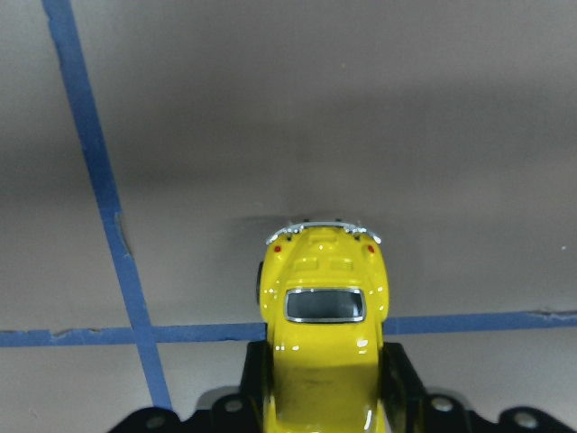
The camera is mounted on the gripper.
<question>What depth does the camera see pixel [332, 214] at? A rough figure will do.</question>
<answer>0.18 meters</answer>
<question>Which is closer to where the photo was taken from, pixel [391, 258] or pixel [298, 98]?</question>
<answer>pixel [298, 98]</answer>
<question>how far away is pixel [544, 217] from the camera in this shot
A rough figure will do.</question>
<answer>0.17 meters</answer>
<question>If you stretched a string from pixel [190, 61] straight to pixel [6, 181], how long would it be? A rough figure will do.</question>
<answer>0.10 meters</answer>
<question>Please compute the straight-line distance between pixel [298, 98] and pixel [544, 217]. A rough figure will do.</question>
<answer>0.11 meters</answer>
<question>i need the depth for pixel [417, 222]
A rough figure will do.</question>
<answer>0.18 meters</answer>
